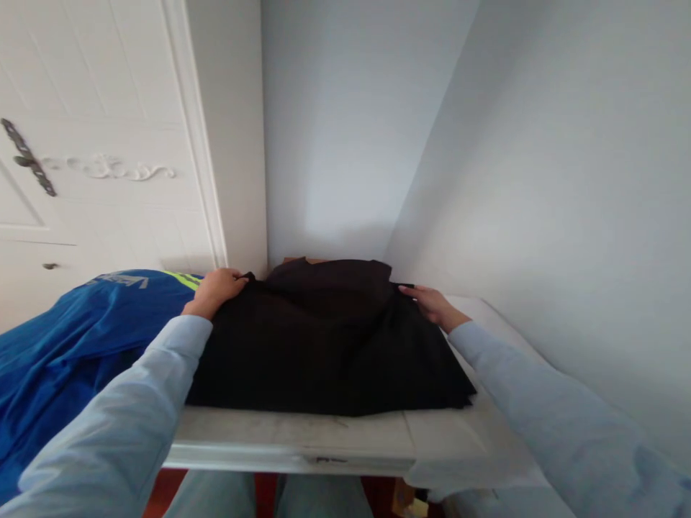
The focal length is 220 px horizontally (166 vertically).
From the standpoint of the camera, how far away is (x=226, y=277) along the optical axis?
0.391 meters

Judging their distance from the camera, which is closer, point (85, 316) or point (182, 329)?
point (182, 329)

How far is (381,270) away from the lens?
1.523 feet

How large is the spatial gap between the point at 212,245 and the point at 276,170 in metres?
0.725

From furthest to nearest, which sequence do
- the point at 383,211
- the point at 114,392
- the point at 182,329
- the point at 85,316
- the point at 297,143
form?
the point at 383,211, the point at 297,143, the point at 85,316, the point at 182,329, the point at 114,392

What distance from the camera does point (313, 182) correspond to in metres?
1.199

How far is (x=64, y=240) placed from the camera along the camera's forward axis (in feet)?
2.102

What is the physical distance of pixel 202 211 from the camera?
610 mm

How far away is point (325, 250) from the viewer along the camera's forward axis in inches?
55.65

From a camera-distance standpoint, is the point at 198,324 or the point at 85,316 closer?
the point at 198,324

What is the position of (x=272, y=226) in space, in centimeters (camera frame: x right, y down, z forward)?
(-43.6, -25.8, 129.1)

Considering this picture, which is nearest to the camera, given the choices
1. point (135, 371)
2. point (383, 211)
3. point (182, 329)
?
point (135, 371)

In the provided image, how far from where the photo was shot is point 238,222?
3.756 feet

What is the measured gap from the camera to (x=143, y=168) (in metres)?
0.526

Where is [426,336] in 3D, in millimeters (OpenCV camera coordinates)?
(140, 183, 414)

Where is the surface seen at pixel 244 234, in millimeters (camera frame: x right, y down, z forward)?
(-561, -179, 1186)

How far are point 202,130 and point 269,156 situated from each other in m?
0.669

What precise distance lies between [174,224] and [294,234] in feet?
2.391

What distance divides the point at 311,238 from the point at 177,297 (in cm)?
96.1

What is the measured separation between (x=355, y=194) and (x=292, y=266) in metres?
0.987

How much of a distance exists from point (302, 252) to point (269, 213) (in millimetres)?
359

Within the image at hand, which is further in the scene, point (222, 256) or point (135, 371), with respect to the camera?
point (222, 256)

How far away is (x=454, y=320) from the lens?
42.2cm
